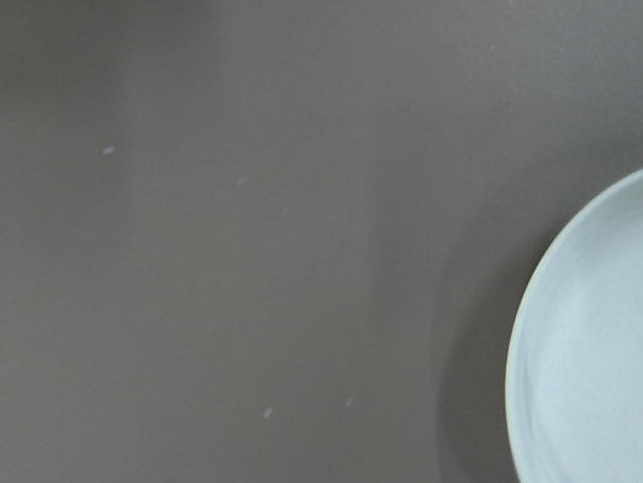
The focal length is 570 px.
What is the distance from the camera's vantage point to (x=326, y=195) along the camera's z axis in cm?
26.5

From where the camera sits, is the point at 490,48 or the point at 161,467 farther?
the point at 490,48

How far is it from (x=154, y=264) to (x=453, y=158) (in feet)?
0.481

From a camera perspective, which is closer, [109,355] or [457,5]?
[109,355]

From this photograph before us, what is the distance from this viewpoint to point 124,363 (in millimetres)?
250

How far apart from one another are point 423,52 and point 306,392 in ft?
0.550

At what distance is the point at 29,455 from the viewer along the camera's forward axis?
243 millimetres

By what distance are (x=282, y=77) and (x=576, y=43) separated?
144mm

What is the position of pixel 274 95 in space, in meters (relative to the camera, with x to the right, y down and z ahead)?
(-0.022, -0.067, 0.266)

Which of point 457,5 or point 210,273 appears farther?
point 457,5

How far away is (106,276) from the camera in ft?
0.824

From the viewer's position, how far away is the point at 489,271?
27.4cm

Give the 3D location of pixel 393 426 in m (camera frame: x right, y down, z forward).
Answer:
(0.033, 0.085, 0.263)

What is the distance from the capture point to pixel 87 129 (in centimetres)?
25.5

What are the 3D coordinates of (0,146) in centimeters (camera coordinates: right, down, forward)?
(-14.3, -4.3, 25.1)

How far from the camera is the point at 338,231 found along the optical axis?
0.869 feet

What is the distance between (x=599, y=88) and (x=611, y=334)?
0.388 feet

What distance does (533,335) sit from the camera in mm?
266

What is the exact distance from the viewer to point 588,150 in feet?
0.930

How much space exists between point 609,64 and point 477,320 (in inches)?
5.53

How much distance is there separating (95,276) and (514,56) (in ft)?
0.724
